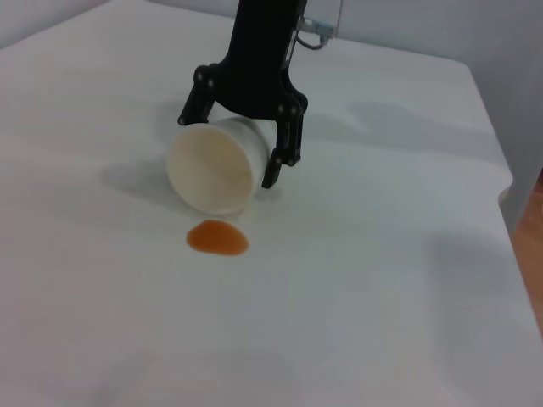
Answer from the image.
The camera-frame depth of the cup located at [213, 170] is forty centimetres.
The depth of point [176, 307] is thirty-two centimetres.
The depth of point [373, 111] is sixty-two centimetres.
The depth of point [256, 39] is thirty-seven centimetres.
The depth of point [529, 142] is eighty-six centimetres.
